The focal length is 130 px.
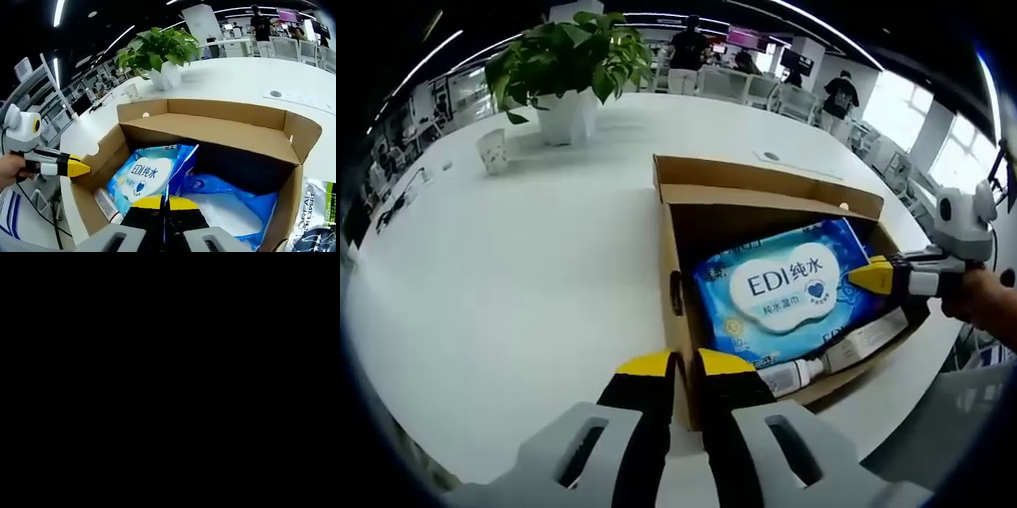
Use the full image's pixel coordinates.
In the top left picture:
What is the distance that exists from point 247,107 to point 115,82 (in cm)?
599.1

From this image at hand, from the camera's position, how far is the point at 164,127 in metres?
0.191

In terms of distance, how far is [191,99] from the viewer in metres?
0.297

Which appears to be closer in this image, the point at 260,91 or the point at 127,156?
the point at 127,156

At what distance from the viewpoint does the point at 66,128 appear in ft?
4.643

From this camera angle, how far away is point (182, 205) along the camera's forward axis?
0.265ft

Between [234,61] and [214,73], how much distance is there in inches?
10.26

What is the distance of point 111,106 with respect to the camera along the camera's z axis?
2.600ft

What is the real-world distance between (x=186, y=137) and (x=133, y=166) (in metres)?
0.098

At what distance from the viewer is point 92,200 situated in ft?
0.562

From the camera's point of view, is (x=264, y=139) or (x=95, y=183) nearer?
(x=264, y=139)

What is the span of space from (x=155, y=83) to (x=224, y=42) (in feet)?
9.098

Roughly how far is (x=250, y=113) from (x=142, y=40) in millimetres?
437

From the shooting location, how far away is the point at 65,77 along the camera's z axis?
4183mm

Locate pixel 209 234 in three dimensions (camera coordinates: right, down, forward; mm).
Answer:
(23, 55, 46)

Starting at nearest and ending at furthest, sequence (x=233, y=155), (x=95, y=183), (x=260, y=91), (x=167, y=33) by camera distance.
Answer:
(x=233, y=155) < (x=95, y=183) < (x=260, y=91) < (x=167, y=33)

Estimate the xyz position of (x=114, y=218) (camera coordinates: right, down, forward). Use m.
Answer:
(-0.080, 0.136, 0.142)

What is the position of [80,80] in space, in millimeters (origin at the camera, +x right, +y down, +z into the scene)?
(-4146, -2292, 4842)

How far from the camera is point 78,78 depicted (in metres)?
4.738

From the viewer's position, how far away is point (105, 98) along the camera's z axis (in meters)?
1.037

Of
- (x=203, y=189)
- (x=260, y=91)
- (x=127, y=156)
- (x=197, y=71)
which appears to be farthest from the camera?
(x=197, y=71)

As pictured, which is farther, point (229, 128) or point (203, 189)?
point (229, 128)

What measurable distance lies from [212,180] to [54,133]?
7.456 feet
